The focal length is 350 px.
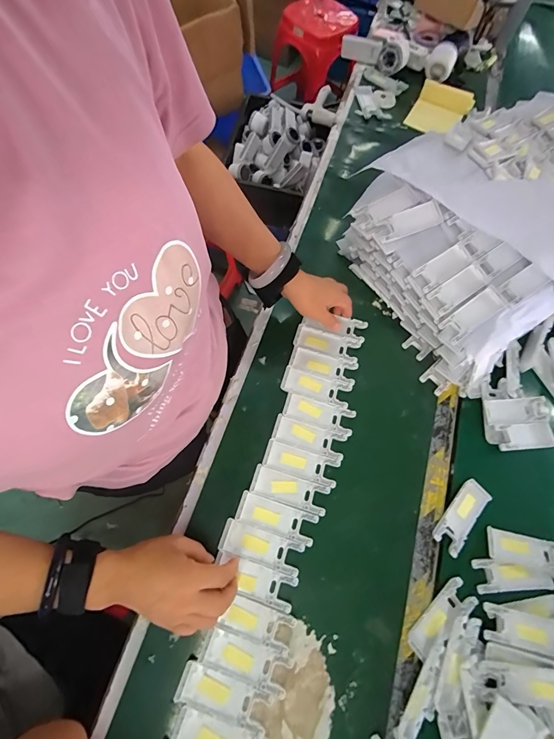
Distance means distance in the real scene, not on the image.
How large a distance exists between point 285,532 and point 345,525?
3.29 inches

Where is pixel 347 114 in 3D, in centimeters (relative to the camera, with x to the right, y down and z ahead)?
(16.5, -59.6, 81.1)

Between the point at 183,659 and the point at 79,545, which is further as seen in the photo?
the point at 183,659

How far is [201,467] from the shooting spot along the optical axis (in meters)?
0.490

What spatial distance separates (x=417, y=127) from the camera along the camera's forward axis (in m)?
0.810

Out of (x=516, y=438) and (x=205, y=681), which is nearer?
(x=205, y=681)

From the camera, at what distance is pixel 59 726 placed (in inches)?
14.05

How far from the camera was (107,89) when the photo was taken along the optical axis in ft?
0.569

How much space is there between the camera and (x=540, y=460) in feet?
1.764

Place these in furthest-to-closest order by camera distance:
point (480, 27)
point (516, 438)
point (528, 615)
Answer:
1. point (480, 27)
2. point (516, 438)
3. point (528, 615)

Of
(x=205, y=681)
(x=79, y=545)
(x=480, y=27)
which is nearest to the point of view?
(x=79, y=545)

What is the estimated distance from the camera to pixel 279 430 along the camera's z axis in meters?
0.506

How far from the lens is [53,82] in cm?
15.4

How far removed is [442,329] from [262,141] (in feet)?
3.533

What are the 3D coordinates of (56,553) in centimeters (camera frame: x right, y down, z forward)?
(-21.0, 17.5, 33.0)

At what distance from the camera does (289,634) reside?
42.4cm

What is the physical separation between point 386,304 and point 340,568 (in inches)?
16.79

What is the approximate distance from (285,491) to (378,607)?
18.3 cm

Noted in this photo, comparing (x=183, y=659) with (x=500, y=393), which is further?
(x=500, y=393)

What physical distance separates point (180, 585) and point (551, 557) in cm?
49.5

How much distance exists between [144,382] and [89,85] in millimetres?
160

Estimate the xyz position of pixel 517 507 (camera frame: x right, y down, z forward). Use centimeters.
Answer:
(34.8, 19.9, 50.3)

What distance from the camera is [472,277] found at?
1.794ft
